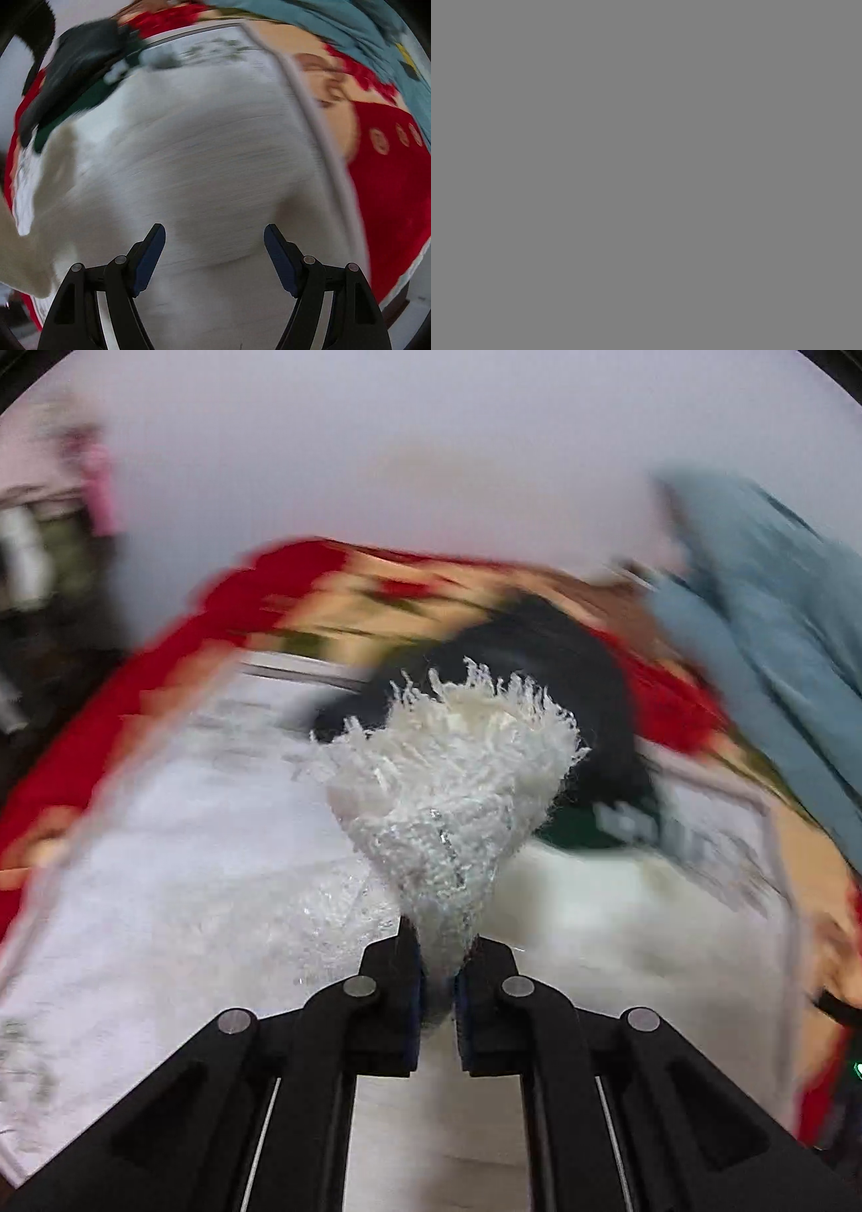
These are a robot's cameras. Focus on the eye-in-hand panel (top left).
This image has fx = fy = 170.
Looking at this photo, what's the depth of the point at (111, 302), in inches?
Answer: Approximately 1.6in.
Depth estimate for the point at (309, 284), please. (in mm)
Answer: Approximately 53mm.
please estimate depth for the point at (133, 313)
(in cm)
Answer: Approximately 3.9cm.
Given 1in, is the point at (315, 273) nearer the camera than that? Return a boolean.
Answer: False
